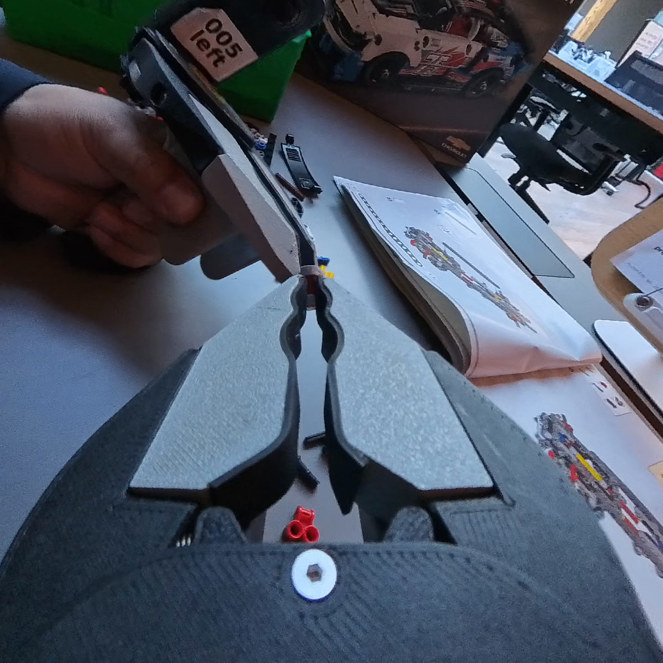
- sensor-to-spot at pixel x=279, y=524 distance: 7.2 inches
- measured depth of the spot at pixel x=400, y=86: 23.3 inches
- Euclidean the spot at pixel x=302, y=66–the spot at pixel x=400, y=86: 6.4 inches
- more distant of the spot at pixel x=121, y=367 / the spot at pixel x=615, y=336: the spot at pixel x=615, y=336
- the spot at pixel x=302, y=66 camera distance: 23.4 inches
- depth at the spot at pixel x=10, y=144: 7.0 inches
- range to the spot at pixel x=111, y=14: 13.0 inches
